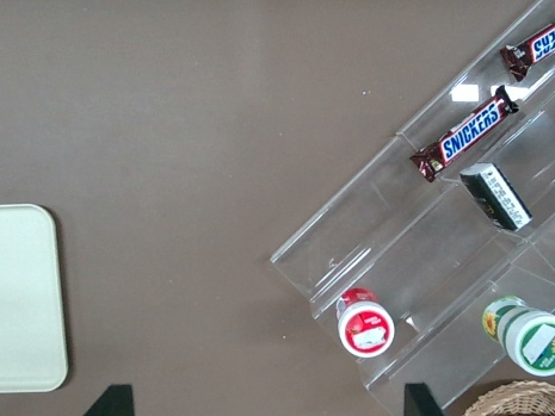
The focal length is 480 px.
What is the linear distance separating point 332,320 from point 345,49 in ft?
1.10

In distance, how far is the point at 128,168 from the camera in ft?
2.03

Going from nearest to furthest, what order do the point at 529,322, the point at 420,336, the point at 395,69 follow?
the point at 529,322, the point at 420,336, the point at 395,69

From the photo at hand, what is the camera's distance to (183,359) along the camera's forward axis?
63.1 centimetres

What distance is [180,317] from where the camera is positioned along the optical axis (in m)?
0.63

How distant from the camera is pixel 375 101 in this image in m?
0.59

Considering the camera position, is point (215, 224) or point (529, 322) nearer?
point (529, 322)

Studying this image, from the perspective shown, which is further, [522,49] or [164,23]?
[164,23]

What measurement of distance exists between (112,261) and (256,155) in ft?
0.76

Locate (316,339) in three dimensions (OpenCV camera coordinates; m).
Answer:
(0.052, 0.174, 0.617)

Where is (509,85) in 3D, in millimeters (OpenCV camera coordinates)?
(282, -150, 572)

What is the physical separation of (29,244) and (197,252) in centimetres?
21.7

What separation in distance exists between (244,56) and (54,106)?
0.812 feet

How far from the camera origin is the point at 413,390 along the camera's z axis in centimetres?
12.5

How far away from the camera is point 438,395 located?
0.55 meters

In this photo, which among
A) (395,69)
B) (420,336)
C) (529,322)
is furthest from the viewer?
(395,69)

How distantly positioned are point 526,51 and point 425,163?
6.71 inches

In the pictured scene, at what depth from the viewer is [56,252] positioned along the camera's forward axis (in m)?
0.63

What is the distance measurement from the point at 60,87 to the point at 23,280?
0.26 metres

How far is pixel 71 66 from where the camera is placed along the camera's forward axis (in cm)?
61.5

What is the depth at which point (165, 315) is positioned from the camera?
0.63 meters

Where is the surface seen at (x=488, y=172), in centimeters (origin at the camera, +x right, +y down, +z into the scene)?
(20.2, -3.4, 44.6)
